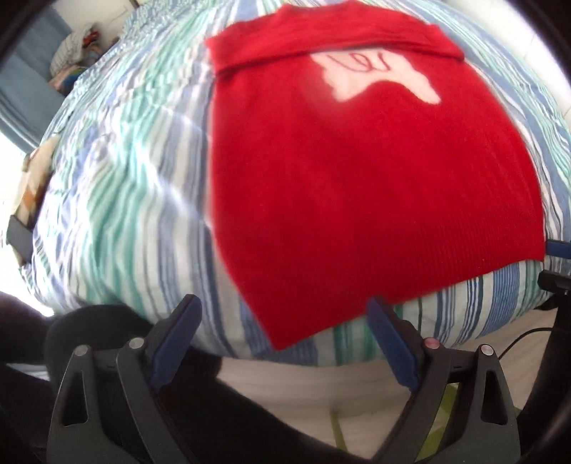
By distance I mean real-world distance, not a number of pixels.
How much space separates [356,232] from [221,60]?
28.3cm

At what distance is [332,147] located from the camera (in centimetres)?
15.7

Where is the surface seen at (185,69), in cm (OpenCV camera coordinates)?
(-15.0, -25.8, 24.4)

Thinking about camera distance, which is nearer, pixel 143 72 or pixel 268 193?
pixel 268 193

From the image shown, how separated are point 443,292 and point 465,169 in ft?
0.350

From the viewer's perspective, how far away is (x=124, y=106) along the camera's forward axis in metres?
0.252

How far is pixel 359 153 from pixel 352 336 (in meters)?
0.133

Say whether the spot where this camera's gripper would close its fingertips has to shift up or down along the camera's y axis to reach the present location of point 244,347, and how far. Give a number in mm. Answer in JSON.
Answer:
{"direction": "down", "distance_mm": 47}

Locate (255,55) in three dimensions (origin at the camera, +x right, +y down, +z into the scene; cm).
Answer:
(-3.5, -23.2, 21.2)

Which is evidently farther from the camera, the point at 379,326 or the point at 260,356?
the point at 260,356

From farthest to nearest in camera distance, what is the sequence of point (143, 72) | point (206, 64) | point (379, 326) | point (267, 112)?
point (143, 72) > point (206, 64) > point (267, 112) > point (379, 326)

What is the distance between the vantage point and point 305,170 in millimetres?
155

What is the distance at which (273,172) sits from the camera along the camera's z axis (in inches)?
6.24

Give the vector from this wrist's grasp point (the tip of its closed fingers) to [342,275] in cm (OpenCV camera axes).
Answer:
(3.8, -1.0, 0.2)

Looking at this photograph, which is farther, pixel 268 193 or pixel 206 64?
pixel 206 64

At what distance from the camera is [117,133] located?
0.231m

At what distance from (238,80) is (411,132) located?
0.620 feet

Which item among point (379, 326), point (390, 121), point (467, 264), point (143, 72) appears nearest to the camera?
point (379, 326)

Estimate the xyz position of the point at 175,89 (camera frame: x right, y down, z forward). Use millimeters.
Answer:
(-149, -204, 228)

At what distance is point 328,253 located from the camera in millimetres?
137

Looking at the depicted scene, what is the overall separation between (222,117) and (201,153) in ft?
0.144

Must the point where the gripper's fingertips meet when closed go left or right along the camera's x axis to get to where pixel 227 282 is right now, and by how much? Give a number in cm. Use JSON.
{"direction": "left", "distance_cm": 3.7}

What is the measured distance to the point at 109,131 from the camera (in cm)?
24.1

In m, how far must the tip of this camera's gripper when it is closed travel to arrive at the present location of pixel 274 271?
0.016

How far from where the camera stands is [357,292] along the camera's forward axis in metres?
0.129

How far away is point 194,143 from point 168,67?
0.830 ft

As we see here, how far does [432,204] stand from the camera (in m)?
0.133
